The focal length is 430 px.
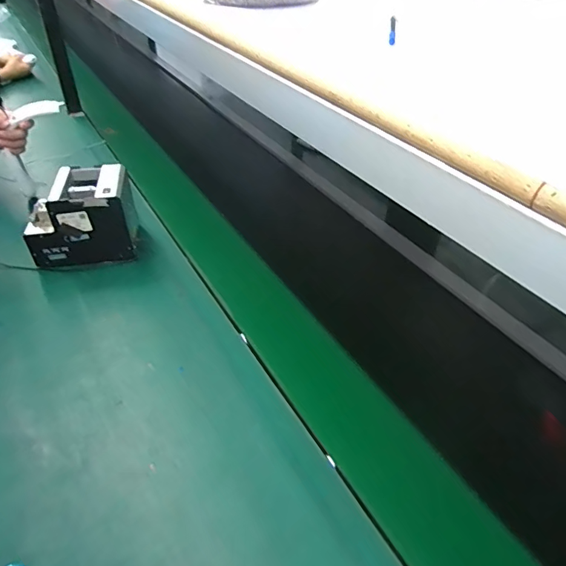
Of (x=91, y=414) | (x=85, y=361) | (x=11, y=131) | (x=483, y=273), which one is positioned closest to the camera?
(x=91, y=414)

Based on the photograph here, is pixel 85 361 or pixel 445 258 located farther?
pixel 445 258

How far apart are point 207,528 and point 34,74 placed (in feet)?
6.247

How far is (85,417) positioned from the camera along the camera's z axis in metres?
0.627

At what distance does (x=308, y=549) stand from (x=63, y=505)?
297mm

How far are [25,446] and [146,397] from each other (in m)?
0.164

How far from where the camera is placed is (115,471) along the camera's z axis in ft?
1.830

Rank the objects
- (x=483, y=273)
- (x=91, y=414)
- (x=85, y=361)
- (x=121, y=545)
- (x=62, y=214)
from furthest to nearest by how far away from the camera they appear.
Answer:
(x=483, y=273) > (x=62, y=214) > (x=85, y=361) > (x=91, y=414) > (x=121, y=545)

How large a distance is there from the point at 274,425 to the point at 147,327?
0.297 metres

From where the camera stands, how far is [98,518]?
1.688 feet

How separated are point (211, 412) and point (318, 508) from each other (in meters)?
0.195

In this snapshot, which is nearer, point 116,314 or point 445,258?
point 116,314

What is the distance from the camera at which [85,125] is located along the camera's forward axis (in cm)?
147.4

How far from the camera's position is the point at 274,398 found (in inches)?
25.60

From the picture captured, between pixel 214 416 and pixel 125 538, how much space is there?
179 millimetres

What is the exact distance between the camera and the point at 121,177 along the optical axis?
32.94 inches

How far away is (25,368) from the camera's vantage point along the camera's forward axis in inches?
27.57

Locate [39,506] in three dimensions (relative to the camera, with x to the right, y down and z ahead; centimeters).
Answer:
(-29.3, 26.8, 52.8)

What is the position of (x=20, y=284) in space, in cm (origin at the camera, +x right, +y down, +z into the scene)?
(-50.5, 0.3, 83.8)

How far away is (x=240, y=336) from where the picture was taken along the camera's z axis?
0.750m

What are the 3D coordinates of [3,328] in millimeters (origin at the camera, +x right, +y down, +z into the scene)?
(-487, 79, 761)

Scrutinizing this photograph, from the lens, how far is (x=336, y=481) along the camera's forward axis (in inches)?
22.23

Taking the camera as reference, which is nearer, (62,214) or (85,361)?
(85,361)
